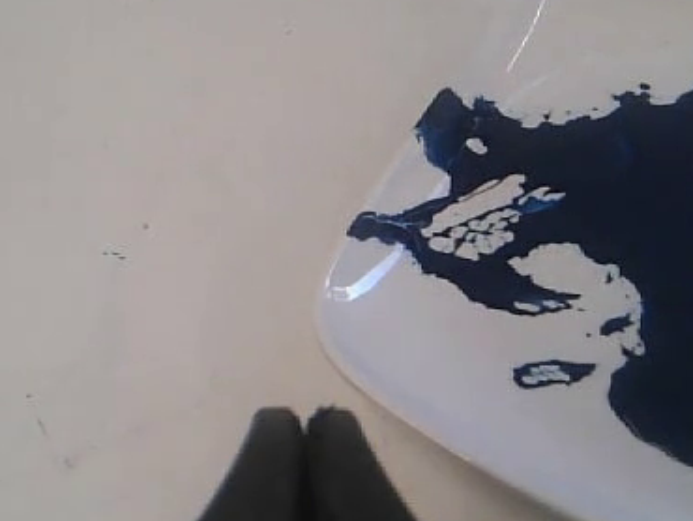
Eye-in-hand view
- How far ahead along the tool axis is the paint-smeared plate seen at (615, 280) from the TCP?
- 165 millimeters.
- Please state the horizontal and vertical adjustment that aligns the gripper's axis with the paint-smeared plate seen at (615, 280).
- 99 millimeters to the right, 44 millimeters down.
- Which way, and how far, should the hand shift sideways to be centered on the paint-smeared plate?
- 99 millimeters to the right.
